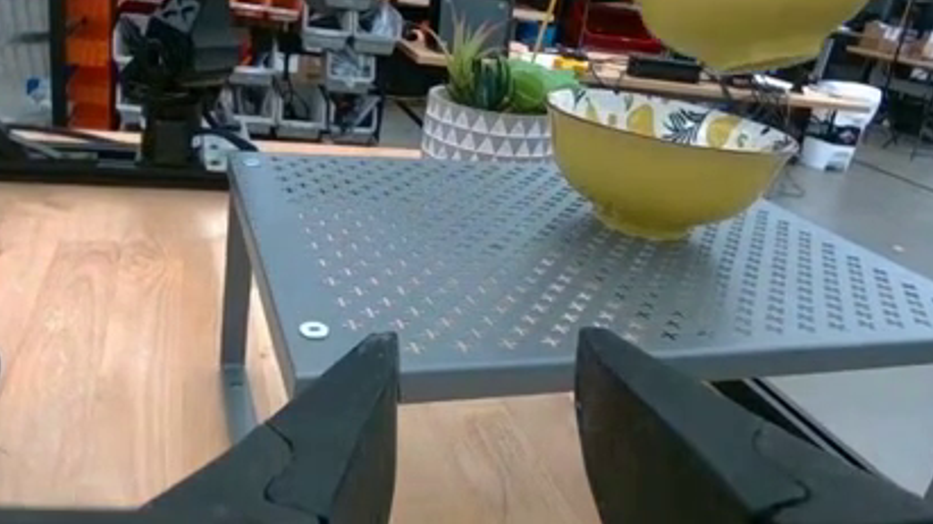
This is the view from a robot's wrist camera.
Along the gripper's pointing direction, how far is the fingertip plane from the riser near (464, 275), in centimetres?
16.4
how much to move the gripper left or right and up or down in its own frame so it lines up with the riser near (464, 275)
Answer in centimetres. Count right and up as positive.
1.0, -6.0
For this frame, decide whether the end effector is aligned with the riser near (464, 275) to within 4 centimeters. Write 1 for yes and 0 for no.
0
